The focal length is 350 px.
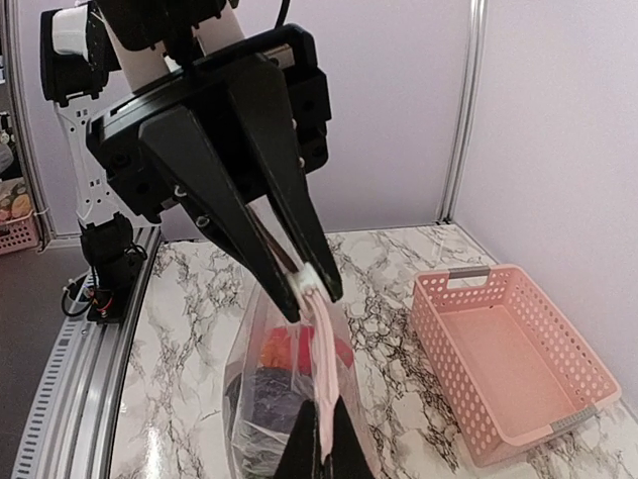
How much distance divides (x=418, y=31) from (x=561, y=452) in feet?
2.690

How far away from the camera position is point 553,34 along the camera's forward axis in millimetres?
470

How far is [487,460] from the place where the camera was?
0.976 feet

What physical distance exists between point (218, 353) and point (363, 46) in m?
0.649

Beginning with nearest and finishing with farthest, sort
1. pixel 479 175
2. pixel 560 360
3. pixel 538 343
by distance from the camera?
pixel 560 360 < pixel 538 343 < pixel 479 175

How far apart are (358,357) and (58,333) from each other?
0.479 m

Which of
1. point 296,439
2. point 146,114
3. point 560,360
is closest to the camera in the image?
point 296,439

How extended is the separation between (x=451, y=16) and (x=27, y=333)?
42.21 inches

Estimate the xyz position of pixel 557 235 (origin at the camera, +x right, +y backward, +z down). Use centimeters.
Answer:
(44.2, -54.2, -0.6)

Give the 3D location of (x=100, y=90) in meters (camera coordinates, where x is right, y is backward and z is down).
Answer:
(-0.294, -0.376, -0.201)

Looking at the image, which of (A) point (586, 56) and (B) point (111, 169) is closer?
(B) point (111, 169)

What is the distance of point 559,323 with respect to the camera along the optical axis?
1.388 ft

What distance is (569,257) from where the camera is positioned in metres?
0.513

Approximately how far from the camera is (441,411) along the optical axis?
0.386 meters

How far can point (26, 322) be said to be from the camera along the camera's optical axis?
444mm

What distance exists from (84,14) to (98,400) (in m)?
0.452

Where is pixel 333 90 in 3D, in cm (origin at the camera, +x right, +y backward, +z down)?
(3.2, -69.7, -31.7)

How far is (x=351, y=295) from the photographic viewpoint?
0.584m

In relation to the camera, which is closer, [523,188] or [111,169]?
[111,169]

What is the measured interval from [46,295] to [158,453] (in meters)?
0.408

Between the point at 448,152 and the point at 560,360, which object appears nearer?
the point at 560,360

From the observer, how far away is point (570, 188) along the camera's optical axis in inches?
19.78

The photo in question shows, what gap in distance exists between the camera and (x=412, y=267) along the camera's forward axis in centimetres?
66.6
